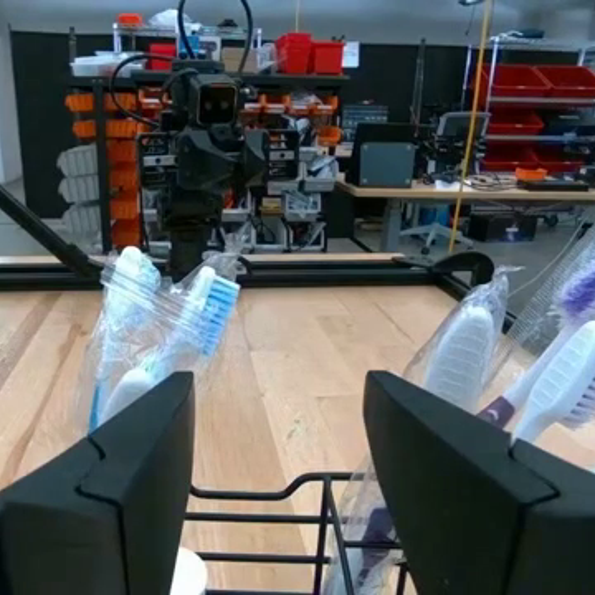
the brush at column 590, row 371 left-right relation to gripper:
Right.
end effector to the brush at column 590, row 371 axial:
3.2 centimetres.
